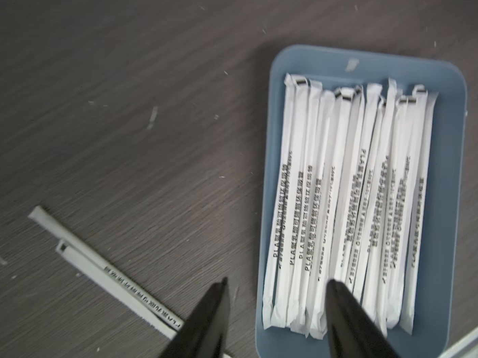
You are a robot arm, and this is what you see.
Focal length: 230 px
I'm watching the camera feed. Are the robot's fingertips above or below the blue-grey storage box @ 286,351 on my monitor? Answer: Above
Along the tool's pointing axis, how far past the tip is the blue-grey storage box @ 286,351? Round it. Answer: 5 centimeters
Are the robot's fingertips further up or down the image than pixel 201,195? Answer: Down
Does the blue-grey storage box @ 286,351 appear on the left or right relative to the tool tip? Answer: Right
